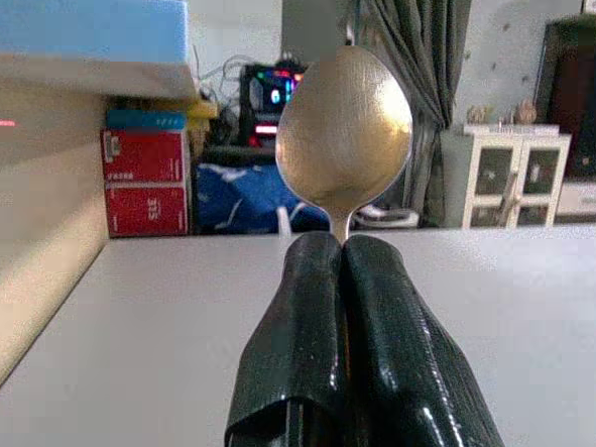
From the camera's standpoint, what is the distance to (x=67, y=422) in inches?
13.32

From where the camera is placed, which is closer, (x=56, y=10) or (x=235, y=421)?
(x=235, y=421)

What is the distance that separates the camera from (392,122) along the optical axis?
5.00 inches

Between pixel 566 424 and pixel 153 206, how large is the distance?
0.74 m

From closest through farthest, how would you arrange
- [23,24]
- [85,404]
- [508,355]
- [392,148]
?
[392,148] < [23,24] < [85,404] < [508,355]

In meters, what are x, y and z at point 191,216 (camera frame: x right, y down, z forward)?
(-0.222, -0.015, 0.863)

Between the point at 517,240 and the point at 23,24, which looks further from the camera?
the point at 517,240

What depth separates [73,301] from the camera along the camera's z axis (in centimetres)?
53.3

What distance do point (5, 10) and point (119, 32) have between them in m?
0.06

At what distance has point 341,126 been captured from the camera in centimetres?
12.7

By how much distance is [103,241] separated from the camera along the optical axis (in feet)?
2.55

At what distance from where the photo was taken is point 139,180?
2.669ft

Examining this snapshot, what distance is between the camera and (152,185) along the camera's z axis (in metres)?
0.82

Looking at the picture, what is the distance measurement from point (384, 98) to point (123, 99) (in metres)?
0.90

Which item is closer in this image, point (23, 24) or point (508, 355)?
point (23, 24)

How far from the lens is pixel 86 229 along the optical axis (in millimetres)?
680

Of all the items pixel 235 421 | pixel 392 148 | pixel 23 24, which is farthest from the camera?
pixel 23 24

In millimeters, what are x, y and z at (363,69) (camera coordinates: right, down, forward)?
(21, -50, 131)

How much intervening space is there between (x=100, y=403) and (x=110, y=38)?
29.9cm

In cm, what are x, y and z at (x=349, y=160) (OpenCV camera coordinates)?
(1.6, -1.9, 12.6)

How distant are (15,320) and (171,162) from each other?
455 millimetres

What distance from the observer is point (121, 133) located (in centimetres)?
79.5

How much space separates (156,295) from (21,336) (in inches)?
6.34
